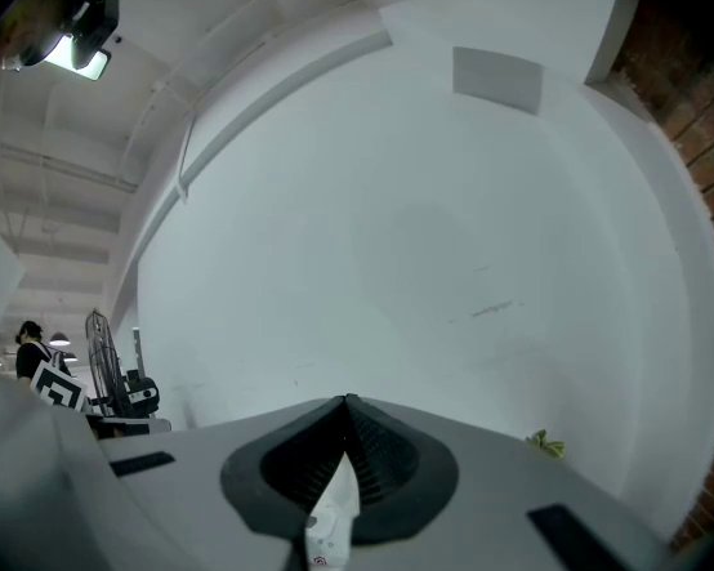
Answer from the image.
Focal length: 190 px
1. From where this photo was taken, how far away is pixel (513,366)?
approx. 29.3 cm
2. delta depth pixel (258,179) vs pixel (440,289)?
approx. 22.3 cm
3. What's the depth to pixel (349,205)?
approx. 44.9 cm
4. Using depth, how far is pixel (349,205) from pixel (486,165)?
approx. 32.4 cm
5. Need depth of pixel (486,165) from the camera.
approx. 35.2 cm
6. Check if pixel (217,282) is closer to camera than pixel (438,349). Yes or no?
no
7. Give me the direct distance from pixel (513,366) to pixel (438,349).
approx. 15.1 cm
